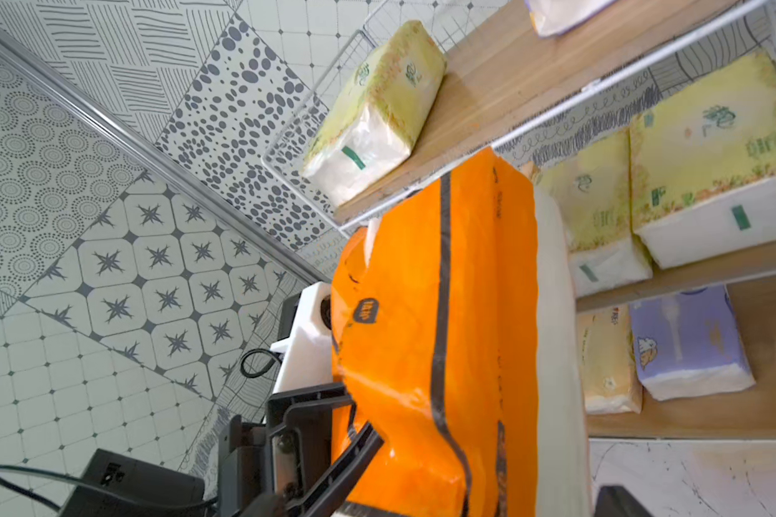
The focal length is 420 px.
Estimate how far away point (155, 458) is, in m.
0.719
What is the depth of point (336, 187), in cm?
32.2
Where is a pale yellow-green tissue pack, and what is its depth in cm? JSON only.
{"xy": [370, 128], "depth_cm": 27.7}
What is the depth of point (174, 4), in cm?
60.2
